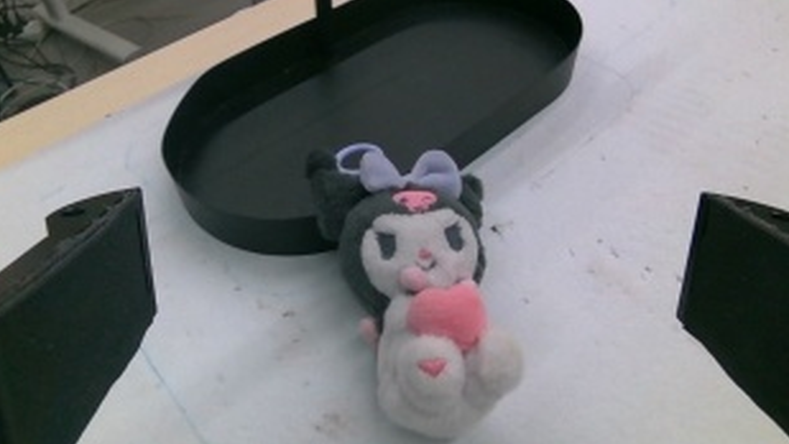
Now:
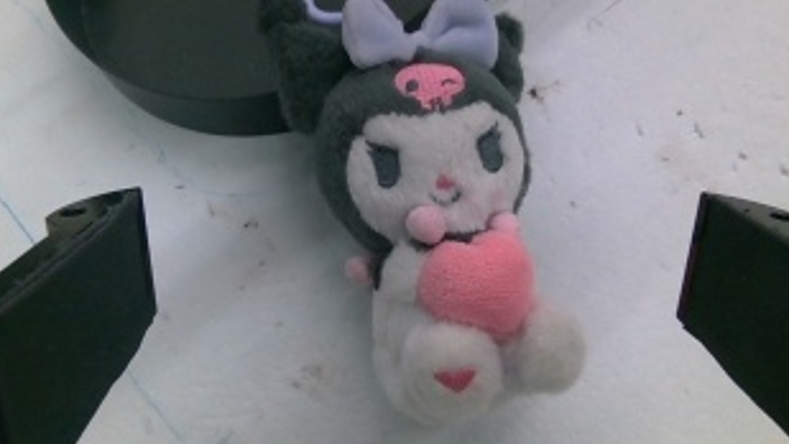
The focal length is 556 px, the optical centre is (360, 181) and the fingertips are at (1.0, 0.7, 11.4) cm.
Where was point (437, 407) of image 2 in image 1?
[421, 392]
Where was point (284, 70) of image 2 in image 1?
[322, 197]
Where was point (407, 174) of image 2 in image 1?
[400, 249]
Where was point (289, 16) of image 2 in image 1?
[326, 165]
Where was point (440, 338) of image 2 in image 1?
[421, 341]
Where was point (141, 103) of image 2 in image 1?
[215, 232]
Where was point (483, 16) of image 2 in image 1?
[451, 167]
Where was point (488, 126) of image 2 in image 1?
[452, 222]
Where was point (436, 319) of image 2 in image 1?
[419, 334]
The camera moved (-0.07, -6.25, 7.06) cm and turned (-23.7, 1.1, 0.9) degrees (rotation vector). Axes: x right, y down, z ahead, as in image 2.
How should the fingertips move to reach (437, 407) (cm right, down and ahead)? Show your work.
Match in image 1: (421, 392)
Lens distortion: small
Without the rotation = (421, 392) rotated by (23.7, -1.1, -0.9) degrees = (408, 152)
Shift in y = 152 - 407 = -255 px
Pixels from centre = 152 - 181 = -29 px
Depth = (focal length · move down - pixels from centre · move ahead) / shift = (556 · (-6.25) - (-29) · 7.06) / (-255) = (-3475 - (-204.74)) / (-255) = -3270.26 / (-255) = 12.8 cm
Right of the camera = (x - centre x) · depth / focal length = (437 - 360) · 12.8 / 556 = 1.8 cm
Down from the camera = (y - centre y) · depth / focal length = (407 - 181) · 12.8 / 556 = 5.2 cm
Offset = (right, down, depth) - fingertips = (1.8, 5.2, 12.8) - (1.0, 0.7, 11.4) = (0.8, 4.5, 1.4) cm
Would closing now pinch that exact spot? no
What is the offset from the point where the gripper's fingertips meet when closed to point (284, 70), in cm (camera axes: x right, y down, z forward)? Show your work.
Match in image 1: (322, 197)
Lens distortion: small
Without the rotation = (322, 197) rotated by (23.7, -1.1, -0.9) degrees = (306, -44)
Shift in y = -44 - 70 = -114 px
Pixels from centre = -44 - 181 = -225 px
Depth = (focal length · move down - pixels from centre · move ahead) / shift = (556 · (-6.25) - (-225) · 7.06) / (-114) = (-3475 - (-1588.5)) / (-114) = -1886.5 / (-114) = 16.5 cm
Right of the camera = (x - centre x) · depth / focal length = (284 - 360) · 16.5 / 556 = -2.3 cm
Down from the camera = (y - centre y) · depth / focal length = (70 - 181) · 16.5 / 556 = -3.3 cm
Offset = (right, down, depth) - fingertips = (-2.3, -3.3, 16.5) - (1.0, 0.7, 11.4) = (-3.3, -4.0, 5.1) cm
Would closing now pinch that exact spot? no
